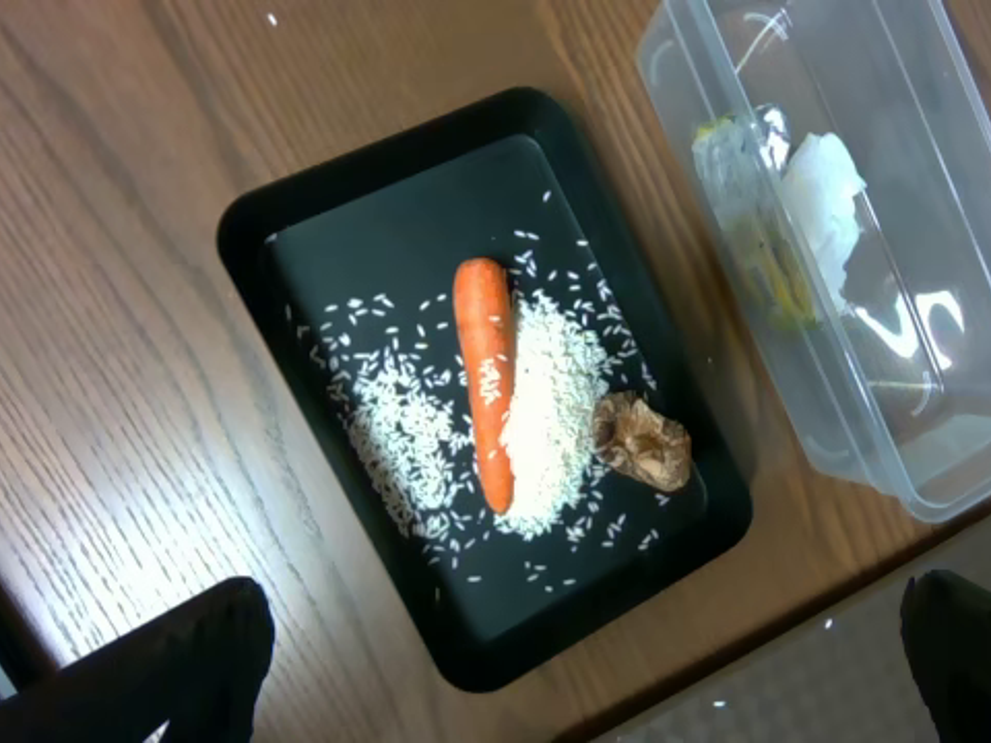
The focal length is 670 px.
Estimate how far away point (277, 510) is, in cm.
35.0
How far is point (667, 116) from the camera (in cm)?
40.3
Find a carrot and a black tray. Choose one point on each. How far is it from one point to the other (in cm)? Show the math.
Carrot: at (482, 298), depth ≈ 35.3 cm
Black tray: at (362, 228), depth ≈ 36.3 cm
Difference across the image ≈ 7.8 cm
Depth difference = 36.3 − 35.3 = 1.0 cm
Total distance = √(difference across the image² + depth difference²) = √(7.8² + 1.0²) = 7.9 cm
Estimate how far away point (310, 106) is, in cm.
36.1
